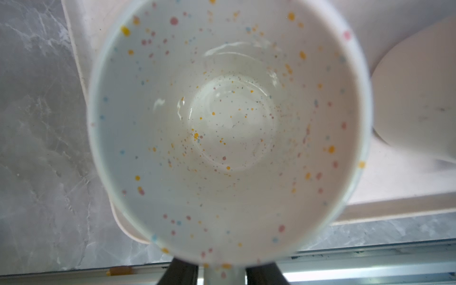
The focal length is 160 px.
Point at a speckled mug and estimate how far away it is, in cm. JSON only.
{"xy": [230, 111], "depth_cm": 13.8}
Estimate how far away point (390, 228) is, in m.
0.14
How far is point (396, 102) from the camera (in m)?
0.10
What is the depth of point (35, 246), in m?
0.19
